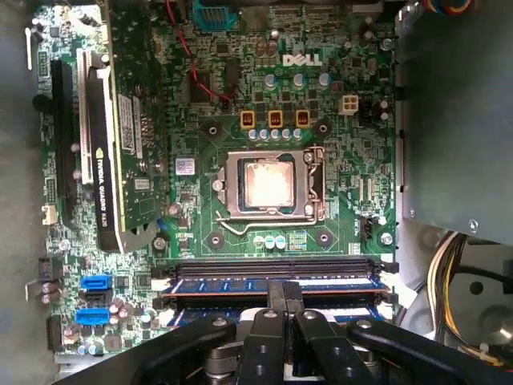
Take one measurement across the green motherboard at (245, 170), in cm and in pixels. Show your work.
True span ≈ 24.3 cm
Endpoints: (45, 179), (395, 164)
Span in the image = √((395 − 45)² + (179 − 164)²) = 350 px
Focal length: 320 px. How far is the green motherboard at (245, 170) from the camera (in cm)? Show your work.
Distance from the camera = focal length × true span ÷ span in the image = 320 × 24.3 ÷ 350 = 22.2 cm
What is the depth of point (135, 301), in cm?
22.3
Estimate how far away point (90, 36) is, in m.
0.21
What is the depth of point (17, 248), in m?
0.20
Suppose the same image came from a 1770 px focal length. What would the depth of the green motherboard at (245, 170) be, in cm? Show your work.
Distance from the camera = focal length × true span ÷ span in the image = 1770 × 24.3 ÷ 350 = 122.9 cm
